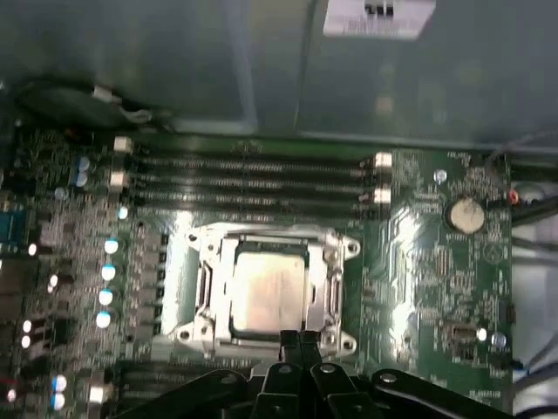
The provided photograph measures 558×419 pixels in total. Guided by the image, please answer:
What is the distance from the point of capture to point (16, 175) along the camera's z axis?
0.191 meters

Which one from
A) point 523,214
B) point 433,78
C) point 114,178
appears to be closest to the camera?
point 433,78

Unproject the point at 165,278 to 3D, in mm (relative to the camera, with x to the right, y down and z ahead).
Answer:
(-65, 38, 201)

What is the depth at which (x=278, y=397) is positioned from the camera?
0.092 meters

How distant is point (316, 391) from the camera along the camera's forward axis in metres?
0.103

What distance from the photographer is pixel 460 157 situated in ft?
0.691

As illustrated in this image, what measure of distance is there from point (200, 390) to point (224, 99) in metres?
0.128

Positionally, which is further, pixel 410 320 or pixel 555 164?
pixel 555 164

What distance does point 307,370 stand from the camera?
118 millimetres

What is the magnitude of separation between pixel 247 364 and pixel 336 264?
0.076m

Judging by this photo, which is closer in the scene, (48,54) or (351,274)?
(48,54)

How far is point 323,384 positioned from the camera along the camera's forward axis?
0.104 meters

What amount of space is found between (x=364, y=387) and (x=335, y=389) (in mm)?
14

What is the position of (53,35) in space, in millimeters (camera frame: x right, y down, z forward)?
(-82, -65, 125)

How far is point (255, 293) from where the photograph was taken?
19.3cm

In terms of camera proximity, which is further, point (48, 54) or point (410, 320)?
point (410, 320)

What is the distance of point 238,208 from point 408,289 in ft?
0.363

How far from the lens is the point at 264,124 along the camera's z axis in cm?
19.5

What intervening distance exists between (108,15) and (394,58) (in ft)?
0.322

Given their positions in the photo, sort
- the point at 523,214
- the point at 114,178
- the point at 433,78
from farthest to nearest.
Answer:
the point at 523,214, the point at 114,178, the point at 433,78

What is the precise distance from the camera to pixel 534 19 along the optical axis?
9.6cm

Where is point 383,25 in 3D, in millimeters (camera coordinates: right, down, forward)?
(33, -57, 105)

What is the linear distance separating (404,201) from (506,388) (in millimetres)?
119
